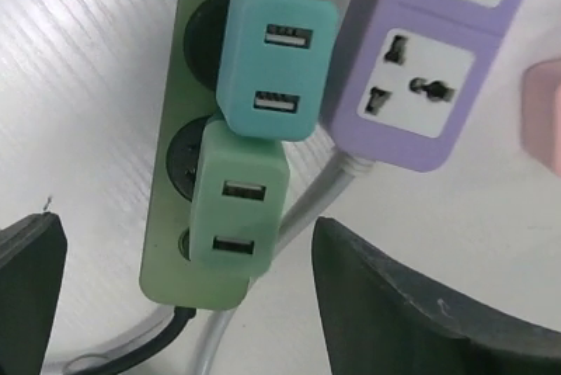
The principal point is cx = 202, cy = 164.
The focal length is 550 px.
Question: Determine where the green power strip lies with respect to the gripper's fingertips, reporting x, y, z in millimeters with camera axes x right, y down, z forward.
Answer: (-10, 24, 76)

